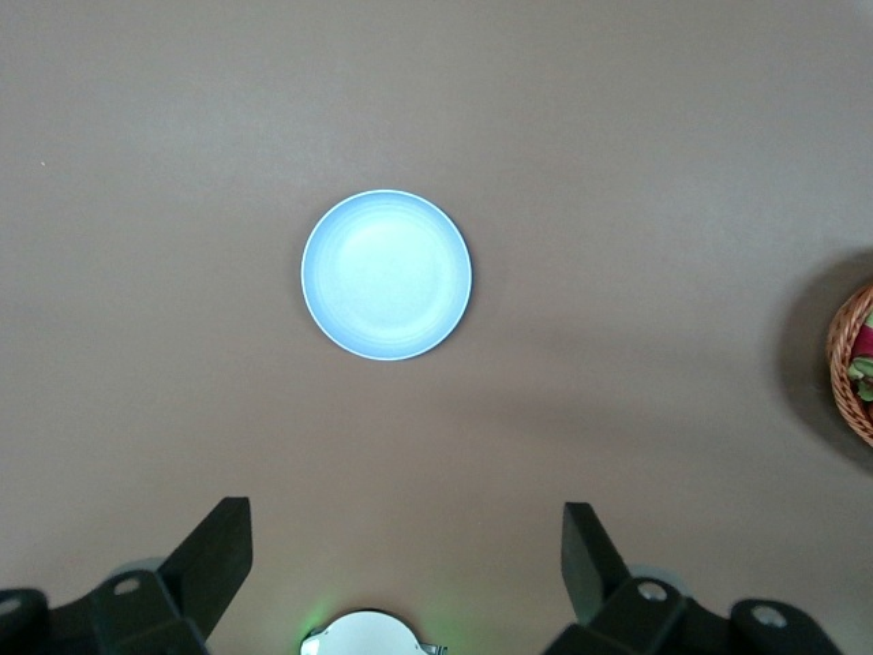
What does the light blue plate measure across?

about 19.8 centimetres

